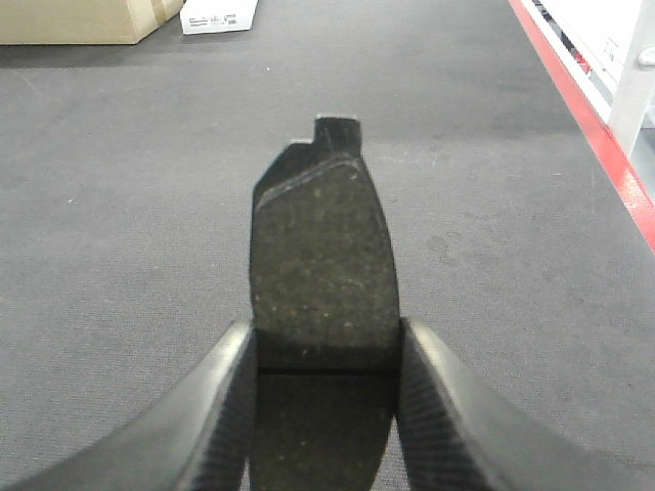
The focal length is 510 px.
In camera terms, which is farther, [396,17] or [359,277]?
[396,17]

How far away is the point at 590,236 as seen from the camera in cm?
48.5

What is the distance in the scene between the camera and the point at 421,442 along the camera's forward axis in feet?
0.32

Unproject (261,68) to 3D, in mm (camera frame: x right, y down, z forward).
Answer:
(-114, -283, 890)

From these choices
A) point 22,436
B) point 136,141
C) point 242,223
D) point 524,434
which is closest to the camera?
point 524,434

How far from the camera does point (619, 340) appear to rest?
1.284 feet

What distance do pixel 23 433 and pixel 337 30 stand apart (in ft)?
2.92

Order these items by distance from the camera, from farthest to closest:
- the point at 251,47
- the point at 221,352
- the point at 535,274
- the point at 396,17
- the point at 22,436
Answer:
1. the point at 396,17
2. the point at 251,47
3. the point at 535,274
4. the point at 22,436
5. the point at 221,352

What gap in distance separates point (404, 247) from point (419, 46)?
560 mm

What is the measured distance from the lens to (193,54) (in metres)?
0.96

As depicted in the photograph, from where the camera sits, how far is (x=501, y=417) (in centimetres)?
8.1

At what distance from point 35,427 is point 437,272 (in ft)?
1.12

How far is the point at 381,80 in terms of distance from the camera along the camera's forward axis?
2.675ft

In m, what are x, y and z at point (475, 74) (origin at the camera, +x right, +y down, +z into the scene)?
(0.236, -0.246, 0.807)

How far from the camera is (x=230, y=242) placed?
51.6 cm

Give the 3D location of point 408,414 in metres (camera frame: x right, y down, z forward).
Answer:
(0.018, 0.040, 0.110)

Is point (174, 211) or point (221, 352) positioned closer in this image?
point (221, 352)

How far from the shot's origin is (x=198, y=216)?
556mm

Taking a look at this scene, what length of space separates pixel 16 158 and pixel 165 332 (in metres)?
0.42

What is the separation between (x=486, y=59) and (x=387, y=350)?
32.56 inches

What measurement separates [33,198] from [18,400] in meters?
0.30

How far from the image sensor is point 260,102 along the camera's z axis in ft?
2.55

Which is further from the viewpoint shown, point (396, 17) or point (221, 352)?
point (396, 17)
